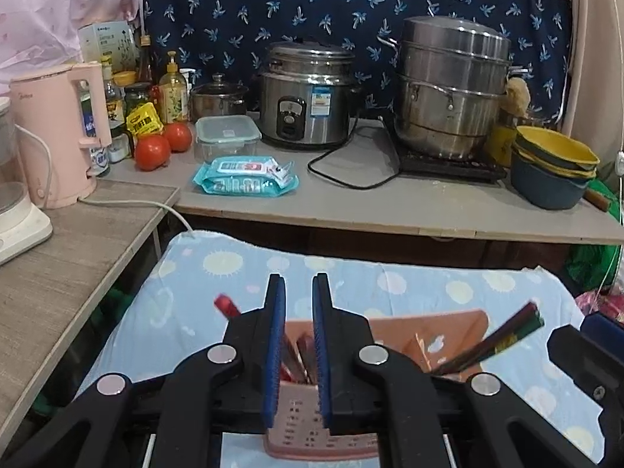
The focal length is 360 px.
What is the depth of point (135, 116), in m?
0.915
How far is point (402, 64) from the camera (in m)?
0.805
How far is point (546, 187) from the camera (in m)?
0.689
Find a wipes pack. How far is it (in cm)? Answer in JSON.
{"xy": [246, 179], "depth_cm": 69.4}
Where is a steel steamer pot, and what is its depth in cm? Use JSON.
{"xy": [455, 82], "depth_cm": 71.8}
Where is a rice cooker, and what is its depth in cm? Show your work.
Pixel: (304, 97)
Endpoints: (306, 148), (309, 44)
Size in the image = √((309 - 306)² + (148 - 44)²) = 104 px
True size ≈ 26.0 cm
Distance from the camera = focal length × true size / size in the image = 360 × 26.0 / 104 = 90.0 cm
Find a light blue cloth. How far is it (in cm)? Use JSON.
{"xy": [474, 283], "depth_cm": 52.2}
